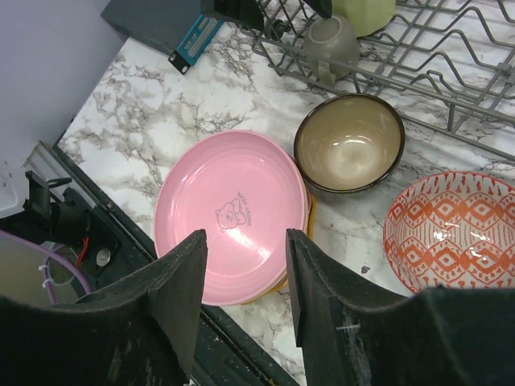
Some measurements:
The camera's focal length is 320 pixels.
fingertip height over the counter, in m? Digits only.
0.229

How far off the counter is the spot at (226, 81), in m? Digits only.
0.000

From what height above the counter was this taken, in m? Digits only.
0.360

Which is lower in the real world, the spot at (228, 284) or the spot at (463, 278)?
spot at (463, 278)

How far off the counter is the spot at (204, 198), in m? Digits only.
0.049

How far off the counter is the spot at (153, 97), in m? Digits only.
0.000

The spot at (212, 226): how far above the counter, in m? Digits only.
0.045

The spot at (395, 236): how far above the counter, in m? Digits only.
0.040

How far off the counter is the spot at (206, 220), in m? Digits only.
0.045

